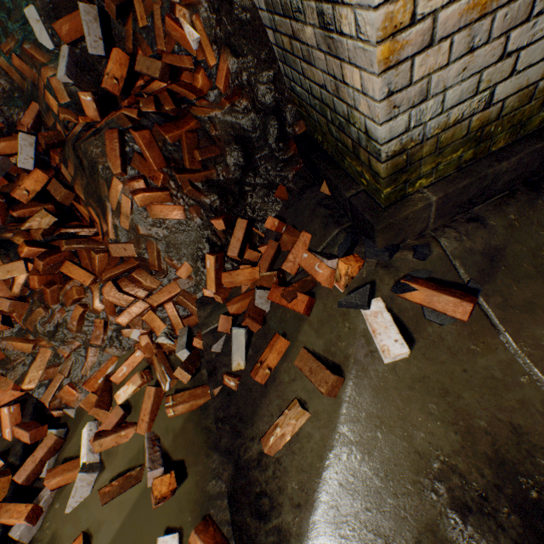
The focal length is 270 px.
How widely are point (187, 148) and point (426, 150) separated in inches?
66.1

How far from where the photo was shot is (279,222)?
2131mm

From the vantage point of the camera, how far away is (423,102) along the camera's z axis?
1.09m

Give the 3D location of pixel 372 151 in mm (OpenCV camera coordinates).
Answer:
(472, -563, 1273)

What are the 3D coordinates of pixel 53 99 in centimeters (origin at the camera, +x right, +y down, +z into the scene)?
(-187, -148, 233)

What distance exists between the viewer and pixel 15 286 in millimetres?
2234

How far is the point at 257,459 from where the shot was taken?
152cm

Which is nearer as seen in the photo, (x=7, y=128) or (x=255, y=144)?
(x=255, y=144)

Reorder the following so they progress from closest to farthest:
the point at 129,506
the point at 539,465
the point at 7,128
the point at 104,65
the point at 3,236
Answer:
the point at 539,465
the point at 129,506
the point at 3,236
the point at 104,65
the point at 7,128

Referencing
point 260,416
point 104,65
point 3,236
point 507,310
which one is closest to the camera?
point 507,310

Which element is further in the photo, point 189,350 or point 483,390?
point 189,350

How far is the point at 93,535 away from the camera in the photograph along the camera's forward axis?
173cm

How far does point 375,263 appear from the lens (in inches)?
61.2

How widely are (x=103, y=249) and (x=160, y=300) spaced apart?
70cm

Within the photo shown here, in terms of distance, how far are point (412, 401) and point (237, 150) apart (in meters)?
2.08

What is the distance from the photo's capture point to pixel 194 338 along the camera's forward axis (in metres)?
2.12

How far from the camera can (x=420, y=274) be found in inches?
57.0

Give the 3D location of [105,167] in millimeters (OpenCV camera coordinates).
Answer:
(-1197, -750, 1959)

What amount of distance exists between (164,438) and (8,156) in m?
3.02

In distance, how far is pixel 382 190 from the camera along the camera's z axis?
138 centimetres

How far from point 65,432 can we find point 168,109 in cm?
269

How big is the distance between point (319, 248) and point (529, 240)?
3.67ft
